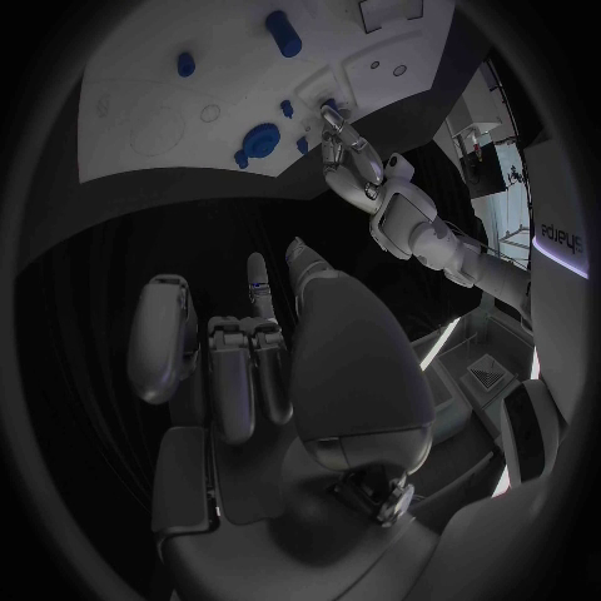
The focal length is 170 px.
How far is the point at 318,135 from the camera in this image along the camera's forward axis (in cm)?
27.7

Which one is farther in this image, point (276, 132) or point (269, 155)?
point (269, 155)

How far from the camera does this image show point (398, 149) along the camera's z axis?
18.30 inches

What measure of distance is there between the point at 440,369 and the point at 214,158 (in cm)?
328.3

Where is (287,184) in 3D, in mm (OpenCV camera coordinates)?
(-34, -306, 503)

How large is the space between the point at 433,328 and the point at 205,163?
154.9 centimetres

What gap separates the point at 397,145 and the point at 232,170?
1.810 feet

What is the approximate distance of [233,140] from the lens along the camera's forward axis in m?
0.20

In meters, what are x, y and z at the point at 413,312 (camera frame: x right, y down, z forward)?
(0.831, 0.067, 1.034)

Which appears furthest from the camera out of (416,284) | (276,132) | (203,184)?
(416,284)

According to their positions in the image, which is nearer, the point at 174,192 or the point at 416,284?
the point at 174,192

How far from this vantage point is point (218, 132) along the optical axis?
0.540 feet

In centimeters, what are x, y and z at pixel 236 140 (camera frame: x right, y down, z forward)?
(-9.3, -19.3, 19.9)

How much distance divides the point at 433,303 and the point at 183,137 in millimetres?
1454

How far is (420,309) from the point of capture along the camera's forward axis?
102.5 centimetres

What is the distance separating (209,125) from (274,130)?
0.10 m

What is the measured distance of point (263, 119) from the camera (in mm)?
183

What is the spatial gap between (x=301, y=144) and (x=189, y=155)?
0.656 ft

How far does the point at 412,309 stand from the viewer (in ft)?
3.37

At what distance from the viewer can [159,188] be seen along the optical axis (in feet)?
0.63

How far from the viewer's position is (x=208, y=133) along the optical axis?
15.7 cm

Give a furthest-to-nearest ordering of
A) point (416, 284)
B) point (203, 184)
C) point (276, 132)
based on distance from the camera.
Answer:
1. point (416, 284)
2. point (203, 184)
3. point (276, 132)
